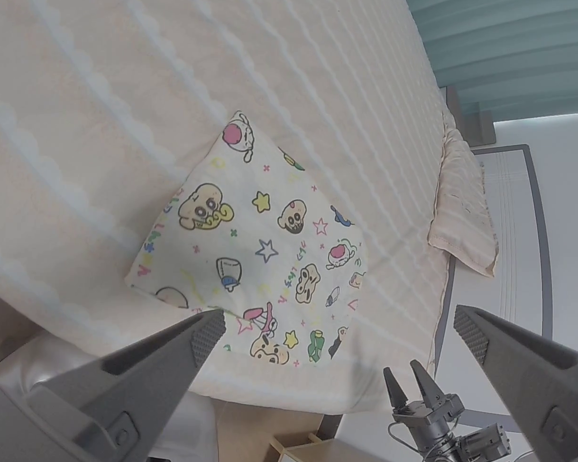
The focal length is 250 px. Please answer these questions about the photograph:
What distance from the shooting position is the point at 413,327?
26.12 inches

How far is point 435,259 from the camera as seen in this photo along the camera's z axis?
0.813 meters

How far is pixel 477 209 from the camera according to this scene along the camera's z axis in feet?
2.884

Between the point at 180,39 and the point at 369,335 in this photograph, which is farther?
the point at 369,335

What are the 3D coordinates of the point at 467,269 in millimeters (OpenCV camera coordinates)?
(780, 199, 922)

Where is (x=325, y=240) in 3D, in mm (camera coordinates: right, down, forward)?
(49, 13, 337)

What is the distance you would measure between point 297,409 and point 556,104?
2055 millimetres

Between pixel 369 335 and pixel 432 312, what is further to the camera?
pixel 432 312

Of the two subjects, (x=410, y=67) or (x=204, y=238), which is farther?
(x=410, y=67)

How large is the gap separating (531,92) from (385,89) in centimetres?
142.4

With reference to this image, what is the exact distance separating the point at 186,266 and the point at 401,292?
543 millimetres

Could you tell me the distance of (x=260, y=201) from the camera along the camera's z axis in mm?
260

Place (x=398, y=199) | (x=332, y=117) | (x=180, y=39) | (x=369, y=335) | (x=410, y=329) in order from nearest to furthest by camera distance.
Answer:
(x=180, y=39), (x=332, y=117), (x=369, y=335), (x=398, y=199), (x=410, y=329)

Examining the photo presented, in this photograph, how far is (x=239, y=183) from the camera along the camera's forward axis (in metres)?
0.242

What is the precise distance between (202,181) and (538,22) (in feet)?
5.680

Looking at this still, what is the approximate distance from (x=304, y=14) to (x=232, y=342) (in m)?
0.482

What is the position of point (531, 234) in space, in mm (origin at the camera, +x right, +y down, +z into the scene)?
(1070, 61, 779)

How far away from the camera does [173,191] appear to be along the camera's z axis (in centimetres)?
22.1

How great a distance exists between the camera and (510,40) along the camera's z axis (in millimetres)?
744

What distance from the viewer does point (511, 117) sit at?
113.6 cm

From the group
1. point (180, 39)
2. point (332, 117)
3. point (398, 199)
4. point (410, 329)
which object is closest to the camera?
point (180, 39)

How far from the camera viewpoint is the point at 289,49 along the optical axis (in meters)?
0.301
